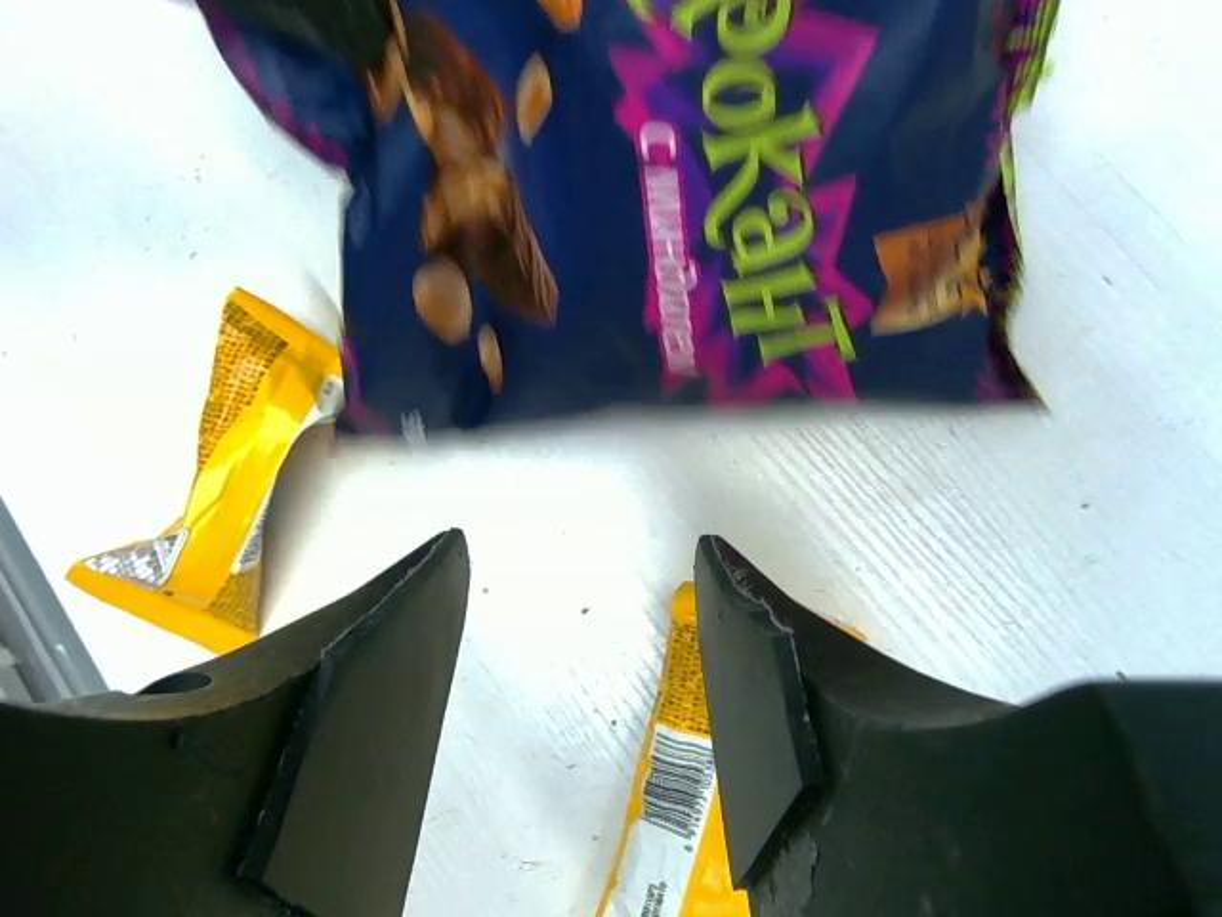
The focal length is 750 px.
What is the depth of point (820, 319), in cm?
19.4
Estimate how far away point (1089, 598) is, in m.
0.220
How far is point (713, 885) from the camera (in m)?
0.215
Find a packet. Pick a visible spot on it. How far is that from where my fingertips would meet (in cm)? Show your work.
Where the fingertips would meet: at (579, 553), depth ~ 14.9 cm
Packet: at (193, 581), depth ~ 25.0 cm
Forward = object depth - fingertip depth = 25.0 - 14.9 = 10.1 cm
Right of the fingertips ~ -13.5 cm
Down from the fingertips ~ 2.1 cm
Total distance = sqrt(forward**2 + right**2 + down**2) = sqrt(10.1**2 + (-13.5)**2 + 2.1**2) = 17.0 cm
